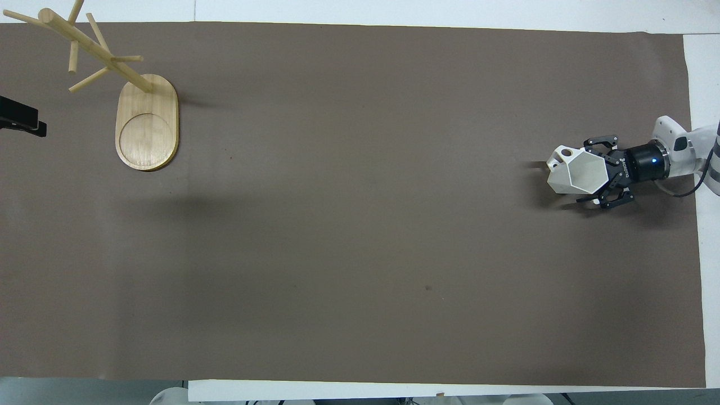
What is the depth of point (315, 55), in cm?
88.2
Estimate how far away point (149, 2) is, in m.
0.90
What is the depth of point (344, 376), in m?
0.82
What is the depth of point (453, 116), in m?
0.88
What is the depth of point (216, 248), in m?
0.84
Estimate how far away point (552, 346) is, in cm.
82.6
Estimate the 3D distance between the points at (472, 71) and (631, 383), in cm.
76.1
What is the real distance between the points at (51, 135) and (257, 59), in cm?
49.8
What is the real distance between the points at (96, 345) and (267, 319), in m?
0.36
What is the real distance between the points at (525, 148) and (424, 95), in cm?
25.6
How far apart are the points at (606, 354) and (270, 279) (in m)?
0.75
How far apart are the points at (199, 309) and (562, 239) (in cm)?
80.6
